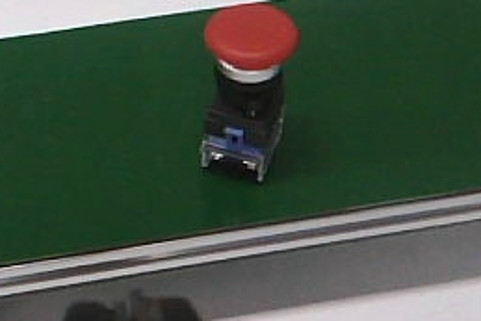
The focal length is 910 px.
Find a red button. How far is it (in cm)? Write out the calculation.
Position in the image: (253, 36)
Endpoints: (205, 37), (299, 37)
Apparent span = 299 − 205 = 94 px
Real span ≈ 3.7 cm
Distance = focal length × real span ÷ apparent span = 910 × 3.7 ÷ 94 = 35.8 cm
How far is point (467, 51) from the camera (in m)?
0.46
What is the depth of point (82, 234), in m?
0.40
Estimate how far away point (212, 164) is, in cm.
41.1
